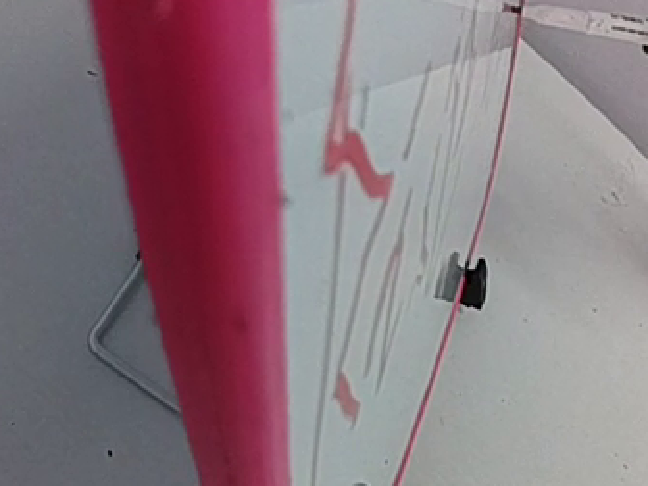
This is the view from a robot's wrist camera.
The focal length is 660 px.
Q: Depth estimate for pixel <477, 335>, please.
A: 38.1 cm
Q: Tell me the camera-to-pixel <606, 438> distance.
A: 38.0 cm
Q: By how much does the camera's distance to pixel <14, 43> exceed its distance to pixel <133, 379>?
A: 8.8 cm
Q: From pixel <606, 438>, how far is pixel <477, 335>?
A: 11.3 cm
